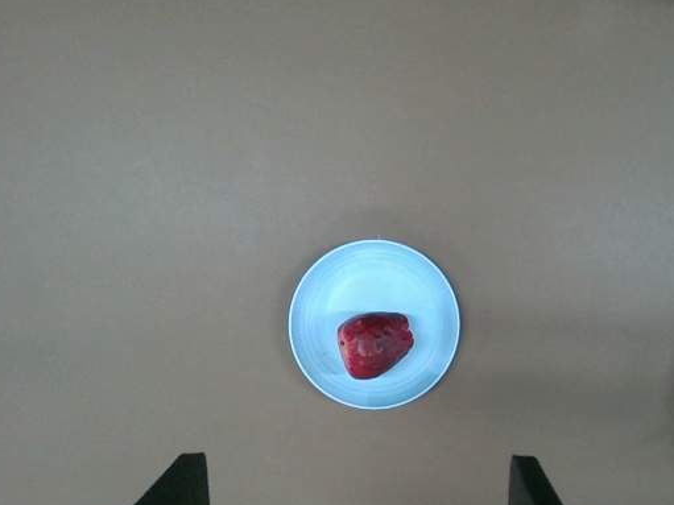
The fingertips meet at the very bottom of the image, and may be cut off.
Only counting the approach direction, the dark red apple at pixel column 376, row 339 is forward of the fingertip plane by 39.0 cm.
